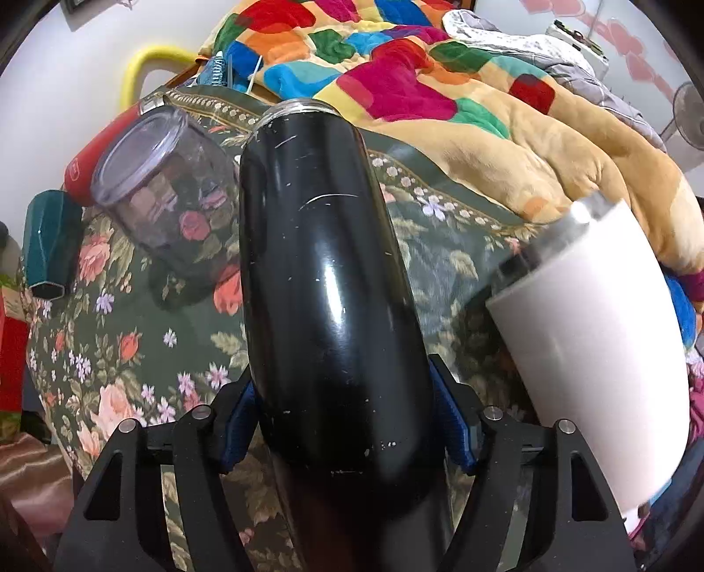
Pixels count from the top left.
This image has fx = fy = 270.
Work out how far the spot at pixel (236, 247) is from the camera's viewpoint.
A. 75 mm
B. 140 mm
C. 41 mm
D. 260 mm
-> B.
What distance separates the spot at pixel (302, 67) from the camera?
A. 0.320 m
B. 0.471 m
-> A.
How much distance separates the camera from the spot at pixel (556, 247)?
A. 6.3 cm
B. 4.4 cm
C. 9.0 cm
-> A.
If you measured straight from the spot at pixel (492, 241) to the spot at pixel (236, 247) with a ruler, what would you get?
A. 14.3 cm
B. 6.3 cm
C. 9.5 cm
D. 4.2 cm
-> A.
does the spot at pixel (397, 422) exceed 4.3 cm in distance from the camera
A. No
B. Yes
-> B.
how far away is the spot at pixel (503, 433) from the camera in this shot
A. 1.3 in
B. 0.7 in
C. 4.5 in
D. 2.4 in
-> D.
